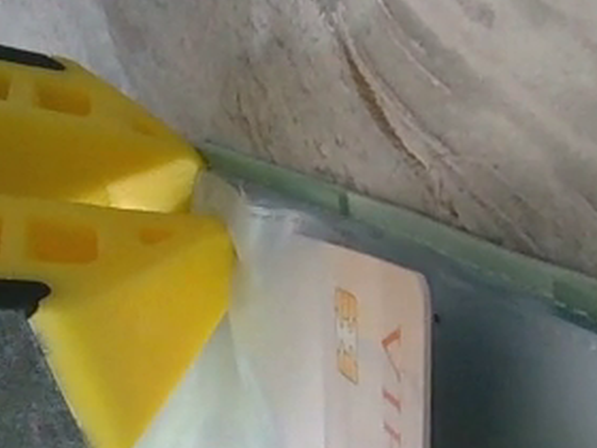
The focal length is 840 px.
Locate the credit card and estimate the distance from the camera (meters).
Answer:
[378,432], 0.096 meters

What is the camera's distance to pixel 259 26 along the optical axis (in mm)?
142

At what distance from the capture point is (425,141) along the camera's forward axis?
0.108m

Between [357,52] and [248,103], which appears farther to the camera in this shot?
[248,103]

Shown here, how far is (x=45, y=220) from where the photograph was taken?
0.126 metres

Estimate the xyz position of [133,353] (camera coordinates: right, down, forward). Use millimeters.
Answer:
(-24, 19, 126)

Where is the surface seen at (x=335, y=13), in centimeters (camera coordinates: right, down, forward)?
(0.6, -2.9, 12.2)

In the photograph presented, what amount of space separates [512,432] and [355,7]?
61 mm

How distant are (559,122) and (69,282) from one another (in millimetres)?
68

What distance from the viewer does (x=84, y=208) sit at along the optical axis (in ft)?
0.430

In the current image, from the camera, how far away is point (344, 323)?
10.5 centimetres

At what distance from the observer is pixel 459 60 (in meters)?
0.100

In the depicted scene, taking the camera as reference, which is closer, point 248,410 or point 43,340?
point 43,340

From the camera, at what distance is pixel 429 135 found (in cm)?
10.8

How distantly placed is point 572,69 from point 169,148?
8.8 cm

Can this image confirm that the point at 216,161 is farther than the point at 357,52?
Yes

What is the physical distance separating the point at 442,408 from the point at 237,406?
4.9cm

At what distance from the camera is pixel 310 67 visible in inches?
5.13
